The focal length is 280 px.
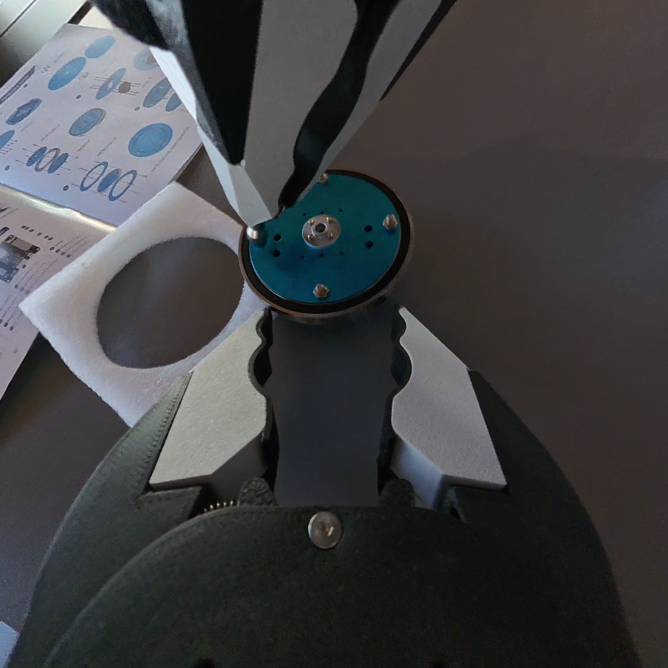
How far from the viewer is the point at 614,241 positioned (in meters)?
0.150

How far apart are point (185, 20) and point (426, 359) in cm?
9.3

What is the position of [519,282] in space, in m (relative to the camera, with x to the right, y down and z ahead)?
(0.100, -0.028, 0.151)

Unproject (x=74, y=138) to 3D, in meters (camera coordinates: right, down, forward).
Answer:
(-0.231, -0.174, 0.250)

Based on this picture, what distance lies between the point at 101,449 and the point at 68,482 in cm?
2.3

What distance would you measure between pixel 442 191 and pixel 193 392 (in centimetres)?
18.0

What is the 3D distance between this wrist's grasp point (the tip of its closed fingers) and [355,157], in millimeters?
119

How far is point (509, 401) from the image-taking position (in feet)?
0.439

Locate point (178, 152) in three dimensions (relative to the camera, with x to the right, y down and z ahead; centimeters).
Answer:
(-12.5, -14.6, 22.5)

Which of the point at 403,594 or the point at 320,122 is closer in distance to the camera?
the point at 403,594

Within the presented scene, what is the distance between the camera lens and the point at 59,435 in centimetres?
16.2

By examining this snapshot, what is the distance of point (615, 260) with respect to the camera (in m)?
0.147

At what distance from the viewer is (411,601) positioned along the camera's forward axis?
0.042m

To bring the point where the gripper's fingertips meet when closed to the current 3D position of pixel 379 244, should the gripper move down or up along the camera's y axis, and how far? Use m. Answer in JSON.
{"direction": "up", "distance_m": 0.031}

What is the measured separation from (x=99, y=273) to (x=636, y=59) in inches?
14.87

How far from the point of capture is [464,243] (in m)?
0.163

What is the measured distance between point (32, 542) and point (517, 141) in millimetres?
360

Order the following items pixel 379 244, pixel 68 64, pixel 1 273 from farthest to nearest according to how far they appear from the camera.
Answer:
pixel 68 64 > pixel 1 273 > pixel 379 244

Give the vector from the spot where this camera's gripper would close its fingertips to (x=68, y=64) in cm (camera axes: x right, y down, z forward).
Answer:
(-28.0, -27.1, 14.3)

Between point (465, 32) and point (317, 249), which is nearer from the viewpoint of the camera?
point (317, 249)

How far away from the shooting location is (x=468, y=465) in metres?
0.064

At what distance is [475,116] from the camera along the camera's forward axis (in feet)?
0.627

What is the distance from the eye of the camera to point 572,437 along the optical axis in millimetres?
125

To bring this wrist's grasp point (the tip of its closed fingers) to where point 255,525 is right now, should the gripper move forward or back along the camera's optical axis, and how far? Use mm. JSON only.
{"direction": "back", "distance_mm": 102}

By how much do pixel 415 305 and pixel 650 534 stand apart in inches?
5.20

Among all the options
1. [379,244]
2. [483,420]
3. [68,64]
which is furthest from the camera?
[68,64]

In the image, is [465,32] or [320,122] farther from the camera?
[465,32]
